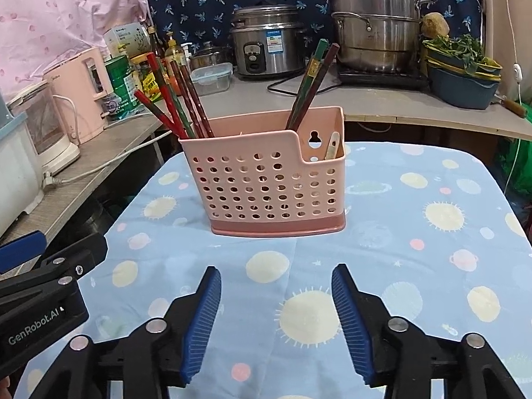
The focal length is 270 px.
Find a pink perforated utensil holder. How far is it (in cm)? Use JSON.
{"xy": [263, 180], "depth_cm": 31.0}
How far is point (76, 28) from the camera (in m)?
0.604
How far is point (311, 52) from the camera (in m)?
1.044
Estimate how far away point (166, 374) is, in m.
0.060
